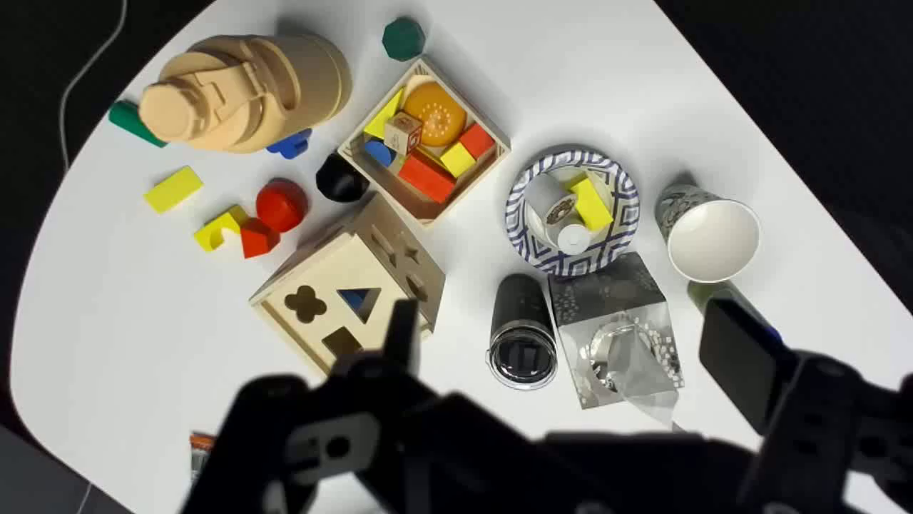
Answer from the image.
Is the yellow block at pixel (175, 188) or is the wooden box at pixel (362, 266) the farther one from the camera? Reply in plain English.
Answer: Comparing how far the yellow block at pixel (175, 188) and the wooden box at pixel (362, 266) are from the camera, the farther is the yellow block.
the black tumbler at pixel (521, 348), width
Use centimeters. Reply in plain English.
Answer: Edge to edge, the black tumbler at pixel (521, 348) spans 6.5 centimeters.
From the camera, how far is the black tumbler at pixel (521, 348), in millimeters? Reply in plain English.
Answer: From the viewpoint of this photo, the black tumbler at pixel (521, 348) is 532 millimeters away.
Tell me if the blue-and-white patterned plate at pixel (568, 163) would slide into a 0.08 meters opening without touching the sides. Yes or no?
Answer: no
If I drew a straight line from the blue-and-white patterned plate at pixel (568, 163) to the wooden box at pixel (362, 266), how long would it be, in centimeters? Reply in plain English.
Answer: distance from the blue-and-white patterned plate at pixel (568, 163) to the wooden box at pixel (362, 266) is roughly 25.5 centimeters
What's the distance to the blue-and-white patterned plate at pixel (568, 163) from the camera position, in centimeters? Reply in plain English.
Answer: The blue-and-white patterned plate at pixel (568, 163) appears at a camera distance of 58.7 centimeters.
